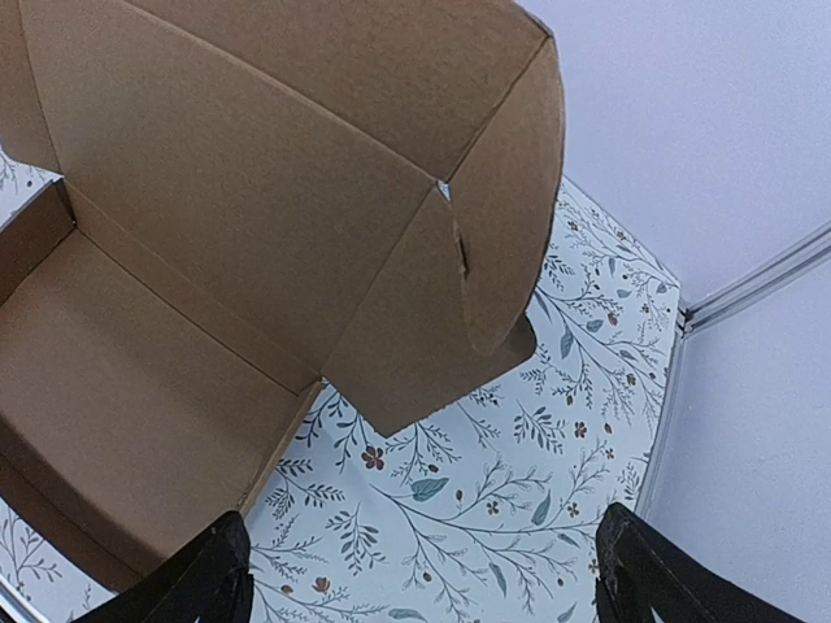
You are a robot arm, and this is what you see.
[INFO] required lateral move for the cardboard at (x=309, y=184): left
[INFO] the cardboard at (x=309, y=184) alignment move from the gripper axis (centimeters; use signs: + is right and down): [-4, -6]
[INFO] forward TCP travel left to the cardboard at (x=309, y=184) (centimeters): 9
